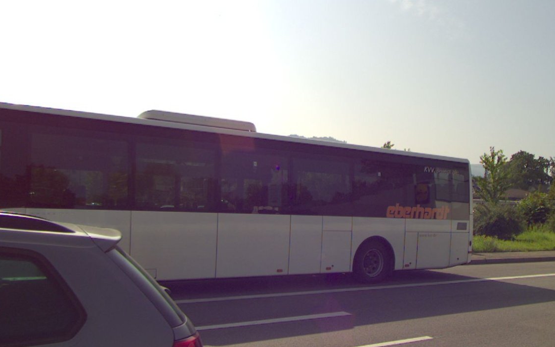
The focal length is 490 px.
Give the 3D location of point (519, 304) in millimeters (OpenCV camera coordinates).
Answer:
(4111, 2129, 7931)

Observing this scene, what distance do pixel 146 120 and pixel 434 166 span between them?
6.88m

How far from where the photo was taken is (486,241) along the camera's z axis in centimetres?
1858

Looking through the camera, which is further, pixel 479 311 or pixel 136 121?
pixel 136 121

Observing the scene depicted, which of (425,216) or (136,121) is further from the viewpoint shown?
(425,216)

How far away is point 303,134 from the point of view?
10069mm

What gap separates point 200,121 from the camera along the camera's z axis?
8990 mm

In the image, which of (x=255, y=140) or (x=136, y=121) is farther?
(x=255, y=140)

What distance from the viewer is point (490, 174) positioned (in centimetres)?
3290

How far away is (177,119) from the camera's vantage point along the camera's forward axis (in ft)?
28.7

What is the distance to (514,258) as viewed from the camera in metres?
16.5

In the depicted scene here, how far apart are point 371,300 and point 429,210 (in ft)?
13.6

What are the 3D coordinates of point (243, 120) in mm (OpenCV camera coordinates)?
(-635, -957, 9476)

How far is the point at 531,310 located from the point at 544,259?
415 inches

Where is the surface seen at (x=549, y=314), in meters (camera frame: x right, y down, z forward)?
(4.22, 2.08, 7.19)

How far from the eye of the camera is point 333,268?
10.3m

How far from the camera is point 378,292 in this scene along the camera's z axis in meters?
8.97

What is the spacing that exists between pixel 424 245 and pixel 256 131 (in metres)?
5.00

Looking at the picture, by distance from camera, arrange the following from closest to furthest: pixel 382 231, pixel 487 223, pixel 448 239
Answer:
1. pixel 382 231
2. pixel 448 239
3. pixel 487 223

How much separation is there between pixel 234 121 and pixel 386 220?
13.4 ft

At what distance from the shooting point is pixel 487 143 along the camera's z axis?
33.6 m

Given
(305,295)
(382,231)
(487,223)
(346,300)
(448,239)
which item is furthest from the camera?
(487,223)

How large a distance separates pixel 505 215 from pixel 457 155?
12095mm
